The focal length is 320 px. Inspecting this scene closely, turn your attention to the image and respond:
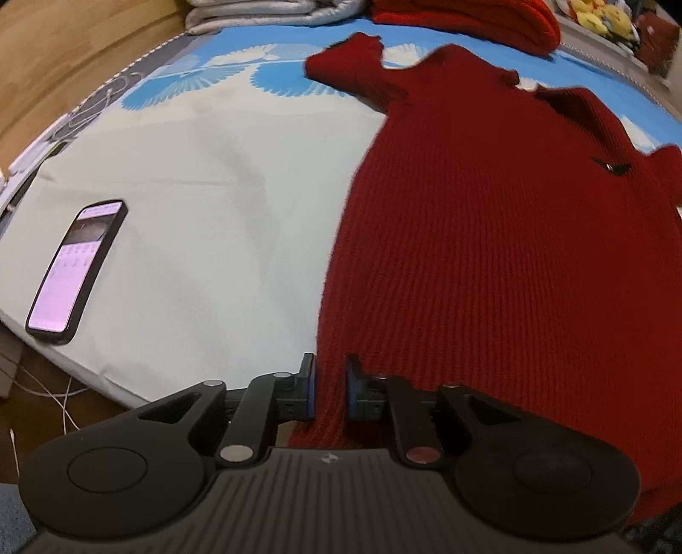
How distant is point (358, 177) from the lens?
0.807ft

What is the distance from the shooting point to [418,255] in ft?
0.663

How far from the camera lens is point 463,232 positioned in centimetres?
21.3

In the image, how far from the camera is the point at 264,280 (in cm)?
22.4

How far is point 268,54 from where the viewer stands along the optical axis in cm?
50.8

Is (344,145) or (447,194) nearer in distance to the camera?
(447,194)

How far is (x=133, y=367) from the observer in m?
0.190

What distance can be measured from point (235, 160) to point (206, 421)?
0.293m

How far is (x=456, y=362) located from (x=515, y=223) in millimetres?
132

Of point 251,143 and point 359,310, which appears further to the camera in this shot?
point 251,143

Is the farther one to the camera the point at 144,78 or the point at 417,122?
the point at 144,78

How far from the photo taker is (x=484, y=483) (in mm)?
47

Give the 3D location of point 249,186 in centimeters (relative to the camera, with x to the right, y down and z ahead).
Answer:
(-7.7, -9.1, 28.1)

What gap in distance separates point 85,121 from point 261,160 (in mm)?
497

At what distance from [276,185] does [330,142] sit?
8.4 centimetres

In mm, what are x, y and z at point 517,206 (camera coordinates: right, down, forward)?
(157, -66, 231)

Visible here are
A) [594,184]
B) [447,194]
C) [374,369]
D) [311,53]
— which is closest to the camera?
[374,369]

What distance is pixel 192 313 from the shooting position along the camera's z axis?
21.2cm

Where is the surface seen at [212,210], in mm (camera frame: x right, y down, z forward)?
(-107, -65, 267)

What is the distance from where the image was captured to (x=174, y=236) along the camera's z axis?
25.4cm

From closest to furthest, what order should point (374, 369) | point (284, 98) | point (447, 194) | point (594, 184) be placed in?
point (374, 369) → point (447, 194) → point (594, 184) → point (284, 98)

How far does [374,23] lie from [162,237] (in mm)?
832

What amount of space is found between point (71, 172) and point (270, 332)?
430 mm
